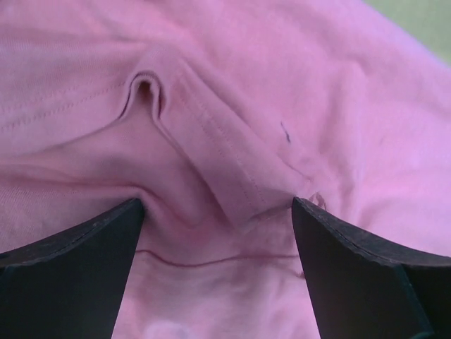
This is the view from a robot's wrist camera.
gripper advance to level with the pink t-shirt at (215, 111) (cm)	2.8
